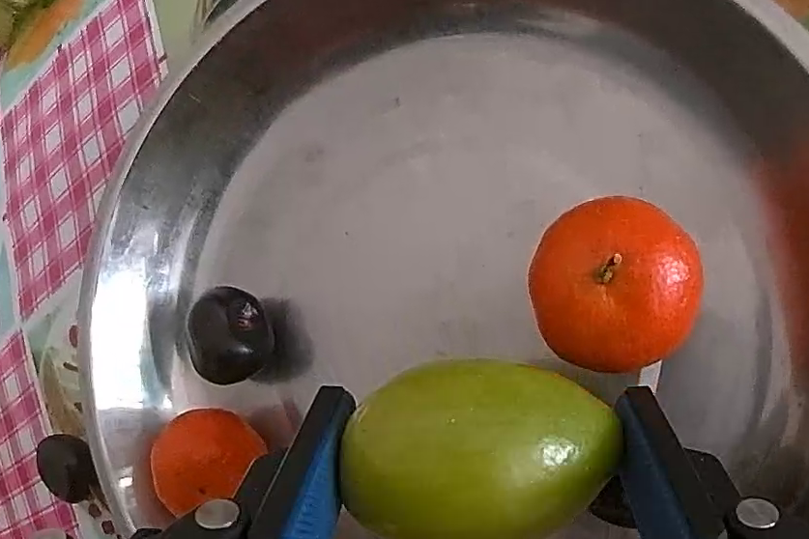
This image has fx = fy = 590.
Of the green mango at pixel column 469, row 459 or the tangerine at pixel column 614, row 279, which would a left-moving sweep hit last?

the green mango

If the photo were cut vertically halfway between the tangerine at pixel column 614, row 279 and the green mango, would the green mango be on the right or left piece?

left

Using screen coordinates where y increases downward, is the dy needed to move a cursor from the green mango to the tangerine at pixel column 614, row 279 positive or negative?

negative

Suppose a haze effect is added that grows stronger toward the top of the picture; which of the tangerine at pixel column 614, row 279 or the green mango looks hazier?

the tangerine

